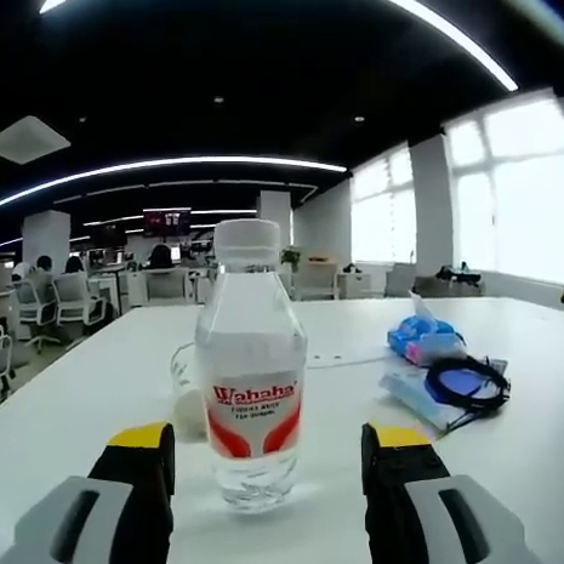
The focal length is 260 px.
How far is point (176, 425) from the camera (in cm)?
23.0
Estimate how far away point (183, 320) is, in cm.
67.2
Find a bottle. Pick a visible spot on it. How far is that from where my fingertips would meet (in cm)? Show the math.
Where the fingertips would meet: at (269, 405), depth ≈ 12.4 cm
Bottle: at (250, 339), depth ≈ 10.8 cm
Ahead = object depth - fingertip depth = 10.8 - 12.4 = -1.6 cm
Right of the fingertips ≈ -0.8 cm
Down from the fingertips ≈ -3.7 cm
Total distance = √(ahead² + right² + down²) = √((-1.6)² + (-0.8)² + (-3.7)²) = 4.1 cm
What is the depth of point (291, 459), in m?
0.129
